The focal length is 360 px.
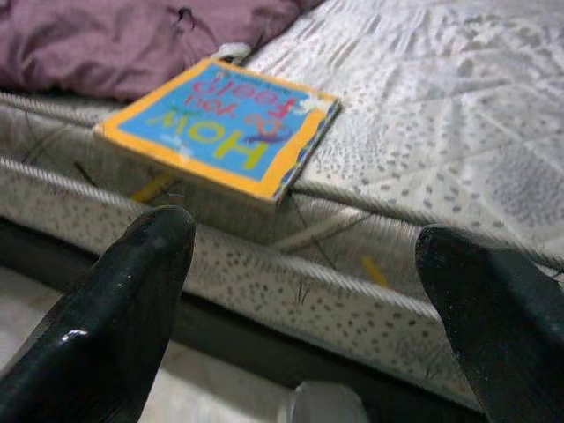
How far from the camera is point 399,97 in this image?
40.1 cm

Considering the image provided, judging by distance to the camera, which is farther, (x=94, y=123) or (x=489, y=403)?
(x=94, y=123)

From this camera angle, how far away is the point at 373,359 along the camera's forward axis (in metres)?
0.375

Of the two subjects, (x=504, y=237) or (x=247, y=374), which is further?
(x=247, y=374)

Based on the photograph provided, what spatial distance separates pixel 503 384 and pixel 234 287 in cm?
32.9

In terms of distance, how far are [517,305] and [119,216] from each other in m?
0.371

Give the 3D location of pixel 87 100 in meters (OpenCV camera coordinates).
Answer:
(-0.203, -0.115, 0.370)

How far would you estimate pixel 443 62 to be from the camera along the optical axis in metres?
0.472

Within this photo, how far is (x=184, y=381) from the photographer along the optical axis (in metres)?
0.558

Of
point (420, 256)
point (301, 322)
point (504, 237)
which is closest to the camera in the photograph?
point (420, 256)

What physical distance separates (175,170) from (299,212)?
0.103 meters

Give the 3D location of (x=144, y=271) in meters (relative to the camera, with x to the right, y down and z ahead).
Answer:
(-0.026, 0.011, 0.066)

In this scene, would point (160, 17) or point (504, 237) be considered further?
point (160, 17)

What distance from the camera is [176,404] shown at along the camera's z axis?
53.7cm

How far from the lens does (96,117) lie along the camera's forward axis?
0.354 metres

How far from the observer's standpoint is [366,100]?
1.289 feet

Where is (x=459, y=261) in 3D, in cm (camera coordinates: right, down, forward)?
(3.9, 1.1, 8.0)

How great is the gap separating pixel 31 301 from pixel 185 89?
0.537 meters

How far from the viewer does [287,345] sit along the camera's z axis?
1.402 feet

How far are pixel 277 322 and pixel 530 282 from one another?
35.9 centimetres

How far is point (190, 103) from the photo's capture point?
1.114 feet

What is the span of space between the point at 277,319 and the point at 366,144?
0.690ft

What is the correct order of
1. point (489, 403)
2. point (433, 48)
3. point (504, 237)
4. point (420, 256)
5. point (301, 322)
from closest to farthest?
point (489, 403) → point (420, 256) → point (504, 237) → point (301, 322) → point (433, 48)
